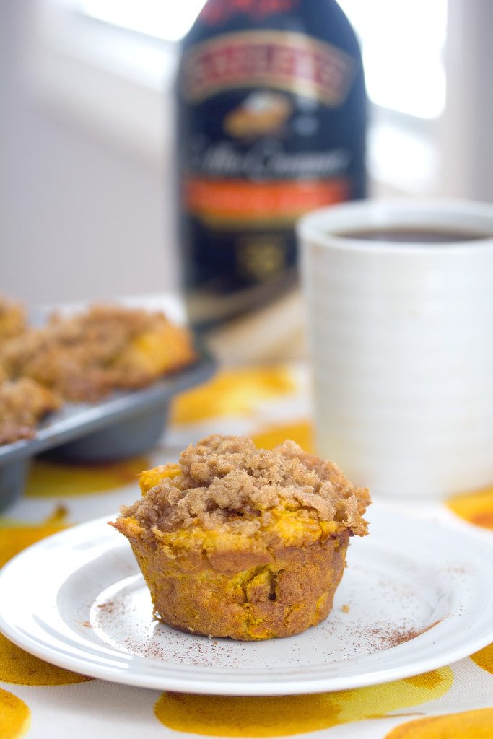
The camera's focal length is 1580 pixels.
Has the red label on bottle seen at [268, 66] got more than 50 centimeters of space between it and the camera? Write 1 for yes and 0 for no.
1

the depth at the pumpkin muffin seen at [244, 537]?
45.3 centimeters

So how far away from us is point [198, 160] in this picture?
70.7 centimeters

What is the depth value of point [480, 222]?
61.9 centimeters

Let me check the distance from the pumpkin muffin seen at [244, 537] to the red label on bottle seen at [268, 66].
29.5 centimeters

